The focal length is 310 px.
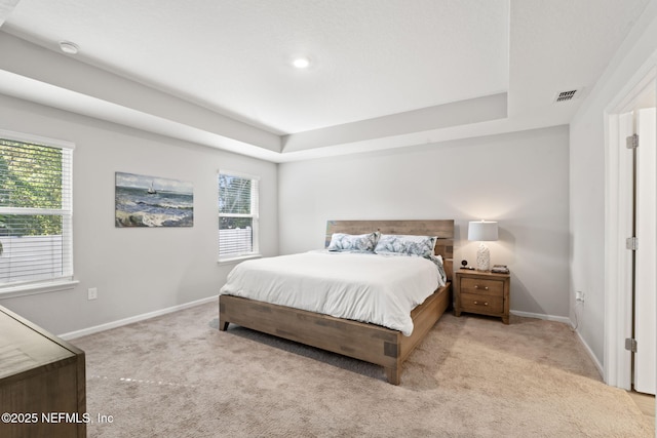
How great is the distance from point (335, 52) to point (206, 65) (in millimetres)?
1144

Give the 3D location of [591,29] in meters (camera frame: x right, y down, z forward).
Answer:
(1.55, -1.12, 1.86)

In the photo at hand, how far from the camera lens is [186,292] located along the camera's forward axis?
4.25 metres

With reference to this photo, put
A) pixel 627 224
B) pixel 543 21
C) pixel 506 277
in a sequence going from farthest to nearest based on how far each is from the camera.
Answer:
pixel 506 277
pixel 627 224
pixel 543 21

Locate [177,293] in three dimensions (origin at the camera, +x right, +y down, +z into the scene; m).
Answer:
(-1.99, 0.99, 4.13)

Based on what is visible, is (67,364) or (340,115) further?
(340,115)

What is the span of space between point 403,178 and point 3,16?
13.7ft

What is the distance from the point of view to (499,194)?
401 cm

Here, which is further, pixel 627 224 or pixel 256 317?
pixel 256 317

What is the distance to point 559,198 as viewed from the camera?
3.68 m

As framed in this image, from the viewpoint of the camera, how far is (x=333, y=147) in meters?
4.63

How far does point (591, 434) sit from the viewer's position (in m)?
1.75

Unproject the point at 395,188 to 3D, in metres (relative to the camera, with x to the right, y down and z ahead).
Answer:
(1.01, -0.46, 4.71)

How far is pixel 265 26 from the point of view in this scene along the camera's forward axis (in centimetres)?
221

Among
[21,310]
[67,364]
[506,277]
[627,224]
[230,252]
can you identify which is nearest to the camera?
[67,364]

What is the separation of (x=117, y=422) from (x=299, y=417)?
108 centimetres

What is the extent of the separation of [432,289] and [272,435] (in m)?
2.19

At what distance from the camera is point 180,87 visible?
3.22 m

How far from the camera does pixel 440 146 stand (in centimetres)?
438

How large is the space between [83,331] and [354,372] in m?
2.82

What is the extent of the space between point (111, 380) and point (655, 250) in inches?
155

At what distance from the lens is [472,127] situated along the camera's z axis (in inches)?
146

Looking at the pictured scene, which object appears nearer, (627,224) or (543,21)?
(543,21)
